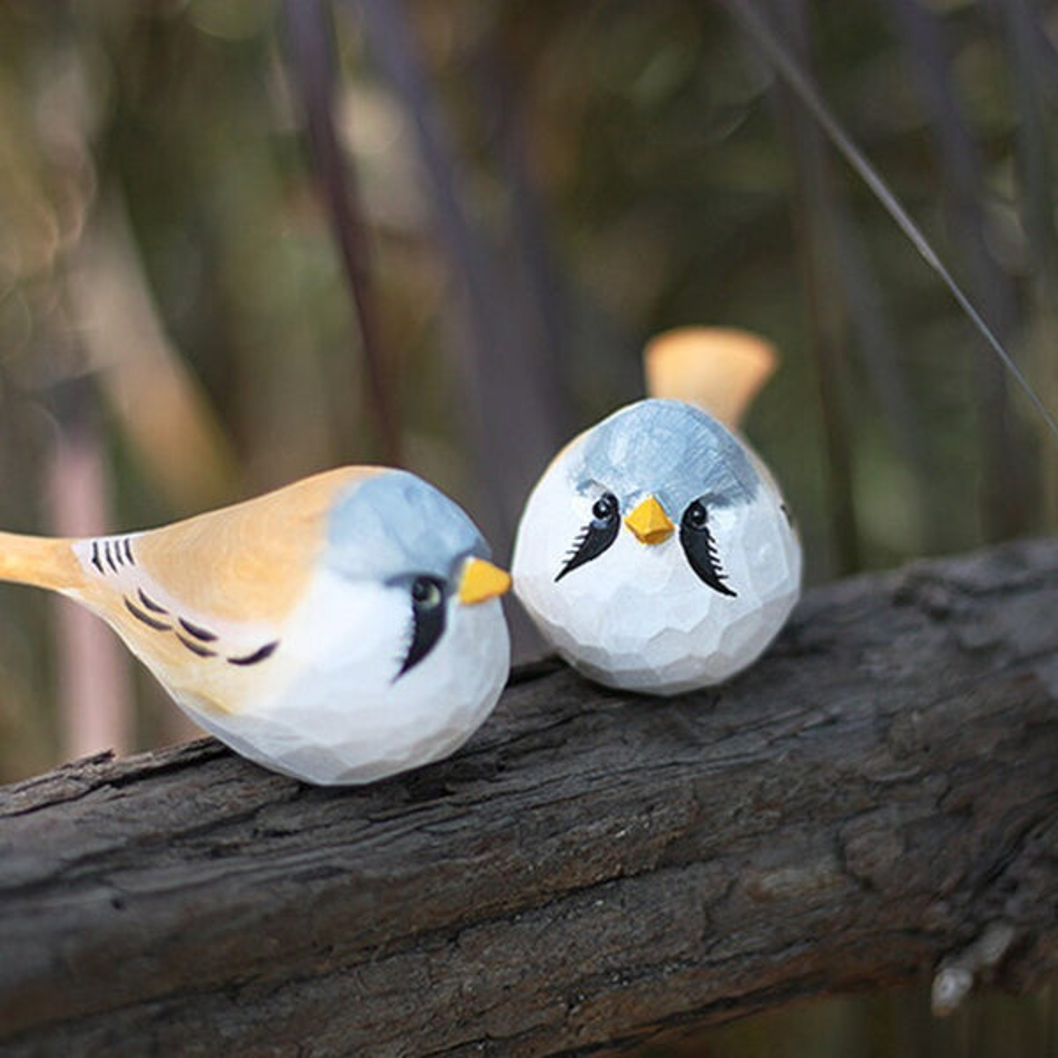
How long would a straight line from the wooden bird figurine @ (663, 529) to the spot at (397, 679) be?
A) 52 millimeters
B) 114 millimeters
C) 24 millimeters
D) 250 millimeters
A
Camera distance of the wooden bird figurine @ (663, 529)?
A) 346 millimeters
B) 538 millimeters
A
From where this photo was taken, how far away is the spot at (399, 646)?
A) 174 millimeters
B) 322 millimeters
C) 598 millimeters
B
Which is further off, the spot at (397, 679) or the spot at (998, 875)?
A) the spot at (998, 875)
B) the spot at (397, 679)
A
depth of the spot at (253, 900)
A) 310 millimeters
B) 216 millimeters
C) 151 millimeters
A
